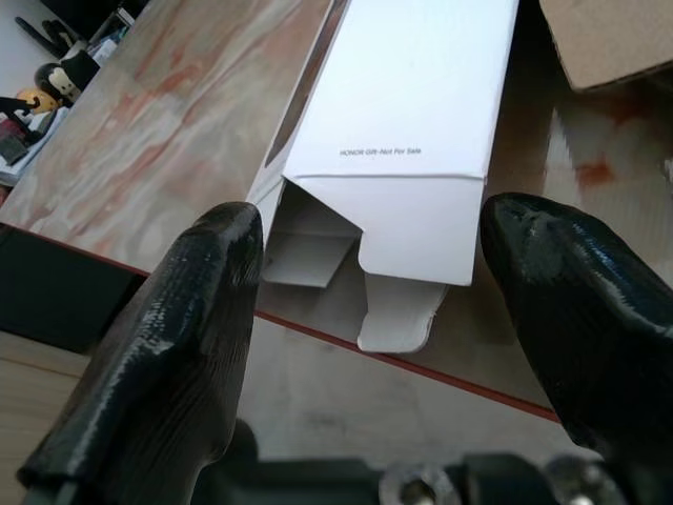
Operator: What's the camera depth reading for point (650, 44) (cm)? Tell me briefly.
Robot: Maybe 8 centimeters.
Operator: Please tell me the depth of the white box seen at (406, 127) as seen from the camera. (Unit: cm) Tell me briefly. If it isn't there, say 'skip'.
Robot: Looks like 11 centimeters.
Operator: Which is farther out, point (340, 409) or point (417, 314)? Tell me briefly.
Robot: Probably point (340, 409).
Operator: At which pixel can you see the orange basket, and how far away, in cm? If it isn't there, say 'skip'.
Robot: skip
